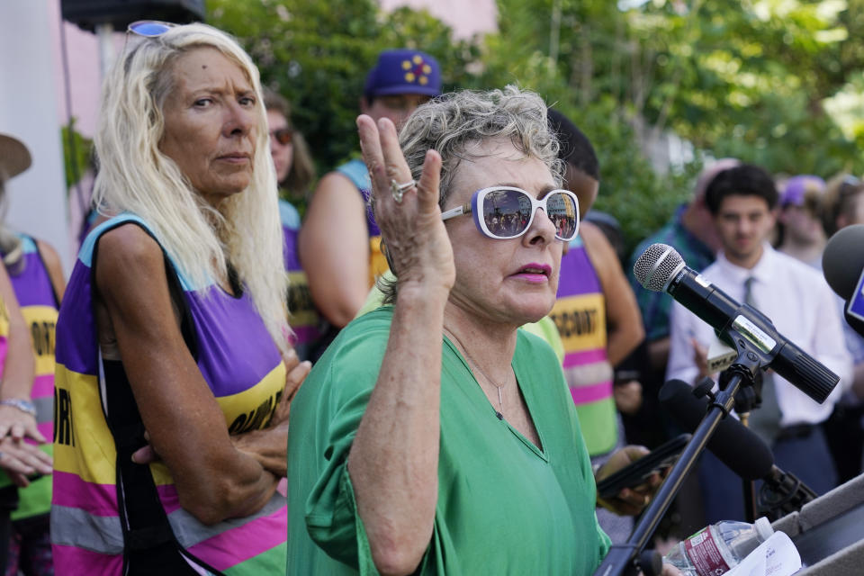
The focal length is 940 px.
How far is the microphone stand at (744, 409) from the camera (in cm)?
235.0
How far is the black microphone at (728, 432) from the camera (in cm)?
224.2
